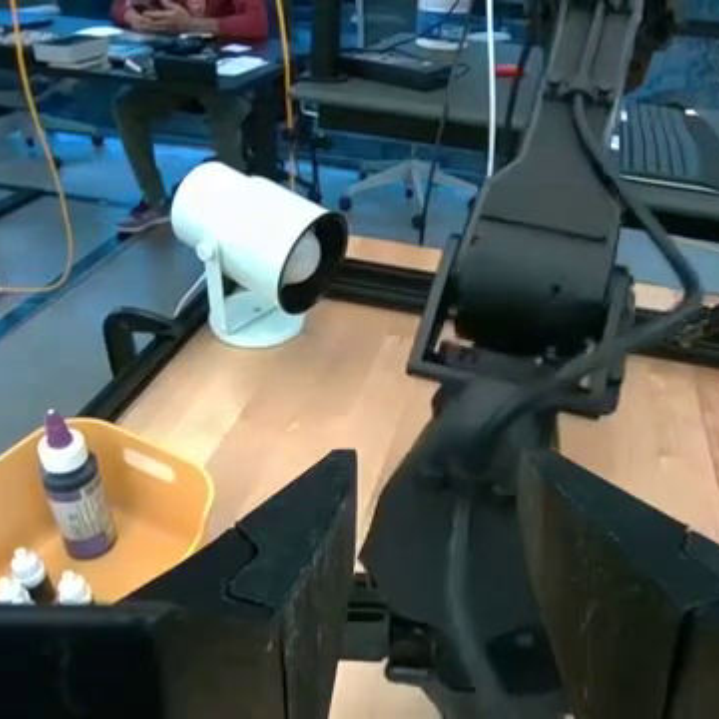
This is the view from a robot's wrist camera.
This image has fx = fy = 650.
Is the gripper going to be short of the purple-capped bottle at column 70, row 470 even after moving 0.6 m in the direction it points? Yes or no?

No.

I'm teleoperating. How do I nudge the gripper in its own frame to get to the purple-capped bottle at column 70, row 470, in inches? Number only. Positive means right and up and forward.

(-8.3, -5.8, 10.5)

